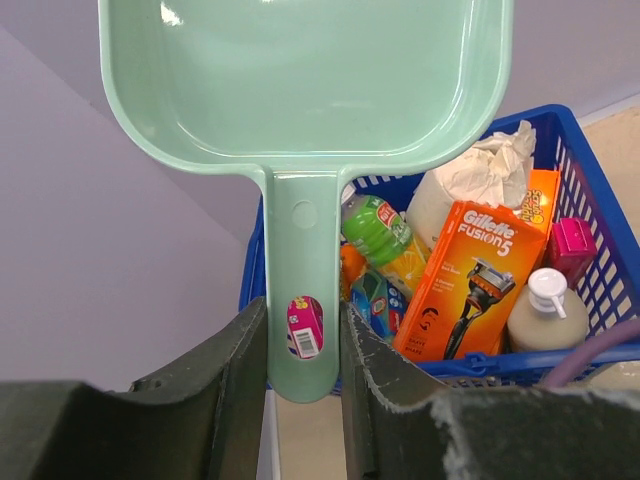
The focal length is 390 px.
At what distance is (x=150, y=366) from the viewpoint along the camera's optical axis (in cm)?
45.7

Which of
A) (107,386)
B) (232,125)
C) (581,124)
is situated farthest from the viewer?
(581,124)

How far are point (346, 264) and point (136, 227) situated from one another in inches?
11.66

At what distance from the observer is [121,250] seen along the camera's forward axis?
48.1 centimetres

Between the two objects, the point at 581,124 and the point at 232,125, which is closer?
the point at 232,125

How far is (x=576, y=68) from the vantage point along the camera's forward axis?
1.916 ft

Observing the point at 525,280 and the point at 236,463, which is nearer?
the point at 236,463

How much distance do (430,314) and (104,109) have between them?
1.664ft

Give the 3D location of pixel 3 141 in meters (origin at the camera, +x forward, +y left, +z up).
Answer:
(0.389, 0.326, 0.103)

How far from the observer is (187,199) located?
2.176 feet

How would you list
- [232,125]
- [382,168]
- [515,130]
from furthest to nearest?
1. [515,130]
2. [232,125]
3. [382,168]

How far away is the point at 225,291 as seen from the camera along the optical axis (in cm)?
66.7

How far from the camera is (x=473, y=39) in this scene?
0.469 feet

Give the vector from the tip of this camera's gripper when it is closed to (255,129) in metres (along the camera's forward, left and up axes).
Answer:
(0.008, 0.020, 0.070)

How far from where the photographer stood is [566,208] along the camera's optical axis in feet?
1.400

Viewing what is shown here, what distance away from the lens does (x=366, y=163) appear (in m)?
0.137

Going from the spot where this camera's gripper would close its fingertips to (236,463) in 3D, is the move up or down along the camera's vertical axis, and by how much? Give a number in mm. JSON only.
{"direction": "down", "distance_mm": 23}

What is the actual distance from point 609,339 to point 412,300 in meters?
0.177

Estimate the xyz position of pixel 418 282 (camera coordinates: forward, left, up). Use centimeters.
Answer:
(41.8, -9.9, -4.2)

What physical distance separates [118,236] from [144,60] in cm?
39.2

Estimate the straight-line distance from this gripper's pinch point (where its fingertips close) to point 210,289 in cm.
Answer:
51.3

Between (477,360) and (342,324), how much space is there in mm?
246

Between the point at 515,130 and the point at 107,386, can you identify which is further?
the point at 515,130

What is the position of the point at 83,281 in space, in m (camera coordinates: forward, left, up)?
(0.415, 0.261, -0.041)

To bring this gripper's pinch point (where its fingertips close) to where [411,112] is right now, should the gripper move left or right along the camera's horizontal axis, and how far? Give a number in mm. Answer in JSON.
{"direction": "right", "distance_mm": 42}

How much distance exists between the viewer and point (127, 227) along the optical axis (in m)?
0.507
